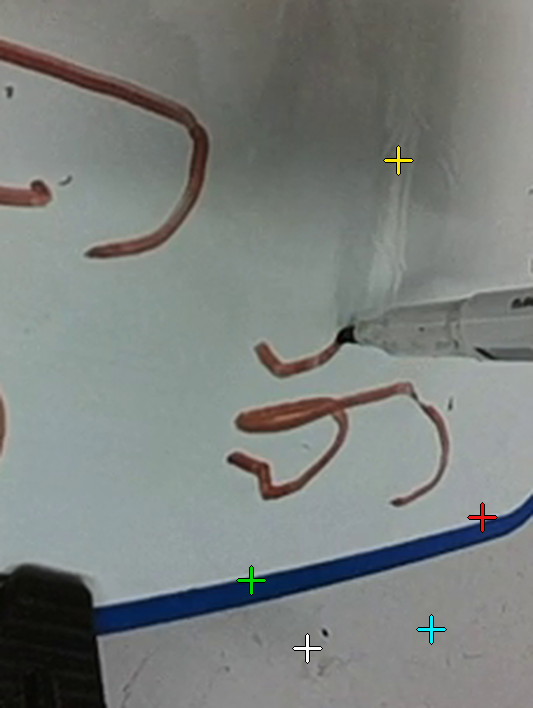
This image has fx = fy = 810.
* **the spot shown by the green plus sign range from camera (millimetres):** 151
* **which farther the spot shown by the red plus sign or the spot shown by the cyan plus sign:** spot shown by the cyan plus sign
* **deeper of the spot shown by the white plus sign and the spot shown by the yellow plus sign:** spot shown by the white plus sign
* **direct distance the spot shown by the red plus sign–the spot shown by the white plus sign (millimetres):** 114
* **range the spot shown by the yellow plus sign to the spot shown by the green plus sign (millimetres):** 83
